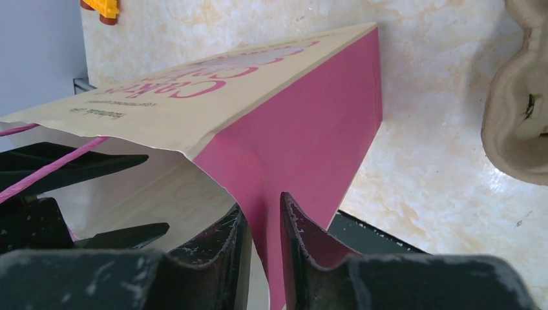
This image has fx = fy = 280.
Question: Guess how far the surface at [353, 231] is from the lens. (Unit: inches) Just the number.
Answer: 15.7

Question: What depth would a depth sensor at the camera report for the surface at [276, 224], in inches? Just the number.
Answer: 5.7

Question: Of the surface at [402, 16] and the surface at [226, 103], which lies nearer to the camera?
Answer: surface at [226, 103]

Question: The surface at [298, 160] or the surface at [350, 174]: which one is nearer the camera?
Answer: surface at [298, 160]

